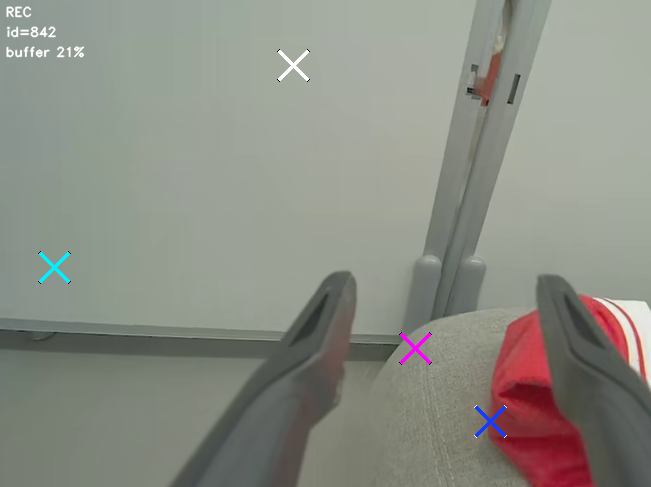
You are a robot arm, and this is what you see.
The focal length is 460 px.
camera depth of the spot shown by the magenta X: 38 centimeters
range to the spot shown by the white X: 53 centimeters
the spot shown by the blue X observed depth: 25 centimeters
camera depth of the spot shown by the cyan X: 68 centimeters
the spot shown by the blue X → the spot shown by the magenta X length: 13 centimeters
